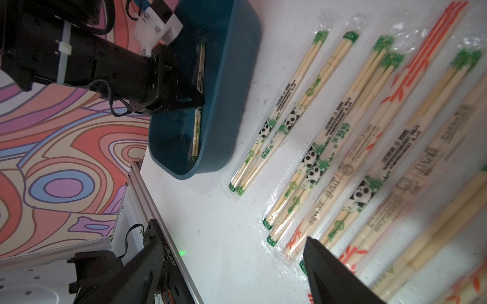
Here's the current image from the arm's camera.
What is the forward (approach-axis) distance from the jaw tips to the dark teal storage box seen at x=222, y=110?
About 14.5 centimeters along the axis.
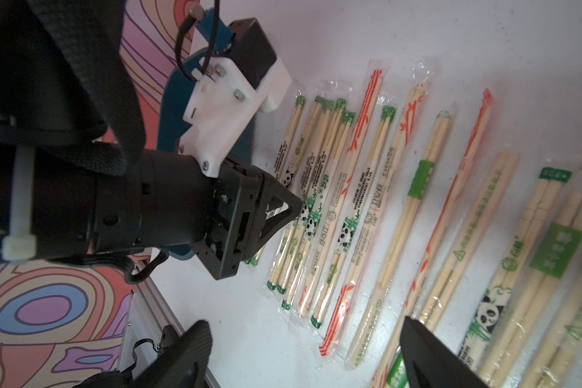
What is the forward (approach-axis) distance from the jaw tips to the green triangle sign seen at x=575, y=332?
About 2.0 centimeters along the axis.
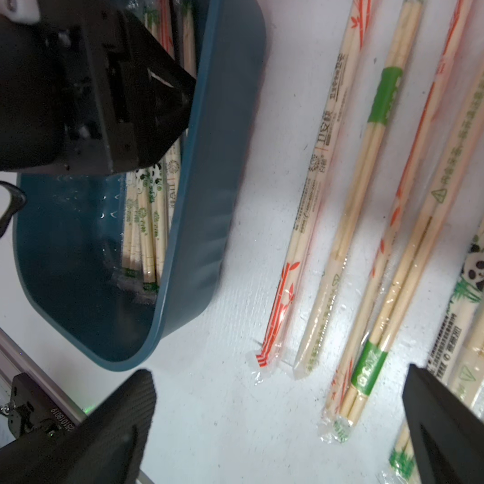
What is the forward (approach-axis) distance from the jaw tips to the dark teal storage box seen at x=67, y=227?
About 16.8 centimeters along the axis.
